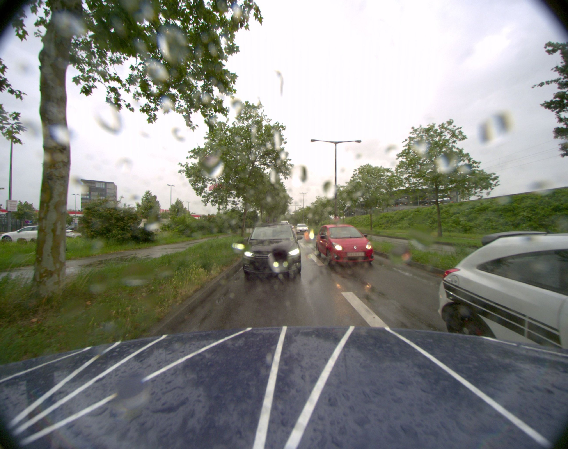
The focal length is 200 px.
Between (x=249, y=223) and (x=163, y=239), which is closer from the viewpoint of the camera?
(x=163, y=239)

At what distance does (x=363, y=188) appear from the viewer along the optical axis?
31.7 metres

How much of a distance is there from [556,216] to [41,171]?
118 ft

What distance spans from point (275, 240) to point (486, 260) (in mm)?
7118

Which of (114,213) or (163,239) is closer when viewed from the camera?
(114,213)

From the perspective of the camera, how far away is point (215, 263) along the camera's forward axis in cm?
732

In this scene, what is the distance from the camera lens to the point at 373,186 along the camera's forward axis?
35.3m

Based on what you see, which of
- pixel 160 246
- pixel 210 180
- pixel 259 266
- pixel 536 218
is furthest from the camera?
pixel 536 218

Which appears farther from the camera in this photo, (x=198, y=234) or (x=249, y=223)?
(x=249, y=223)

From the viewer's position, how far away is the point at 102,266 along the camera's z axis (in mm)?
5818

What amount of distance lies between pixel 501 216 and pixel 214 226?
39117 mm

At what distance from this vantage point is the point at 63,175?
3.27 meters

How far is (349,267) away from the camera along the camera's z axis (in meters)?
7.37

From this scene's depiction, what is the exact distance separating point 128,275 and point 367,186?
32464mm

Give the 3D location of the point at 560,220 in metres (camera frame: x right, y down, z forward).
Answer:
(27.57, -0.61, 19.97)

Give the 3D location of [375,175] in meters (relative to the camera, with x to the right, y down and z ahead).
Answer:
(14.67, -8.40, 32.54)

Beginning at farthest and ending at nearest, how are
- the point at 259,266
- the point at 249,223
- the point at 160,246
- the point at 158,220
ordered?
1. the point at 249,223
2. the point at 158,220
3. the point at 160,246
4. the point at 259,266

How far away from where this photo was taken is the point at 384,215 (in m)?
62.1

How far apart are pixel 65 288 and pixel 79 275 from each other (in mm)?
829

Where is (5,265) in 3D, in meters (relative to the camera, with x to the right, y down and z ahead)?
(-10.18, 1.41, 7.26)

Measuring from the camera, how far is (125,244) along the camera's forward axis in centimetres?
1374

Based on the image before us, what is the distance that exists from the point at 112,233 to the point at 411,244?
1774 centimetres

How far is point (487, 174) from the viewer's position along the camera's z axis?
16967mm
